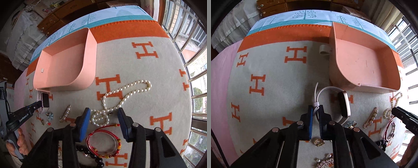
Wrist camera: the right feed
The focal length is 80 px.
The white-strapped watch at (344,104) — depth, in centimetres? approx. 11.5 centimetres
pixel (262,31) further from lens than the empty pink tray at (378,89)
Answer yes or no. yes
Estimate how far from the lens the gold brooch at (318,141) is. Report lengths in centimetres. approx. 11.3 centimetres
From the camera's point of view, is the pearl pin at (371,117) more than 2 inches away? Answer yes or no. yes
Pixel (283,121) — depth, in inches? approx. 4.8 inches
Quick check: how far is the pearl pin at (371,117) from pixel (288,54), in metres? approx. 0.218 metres
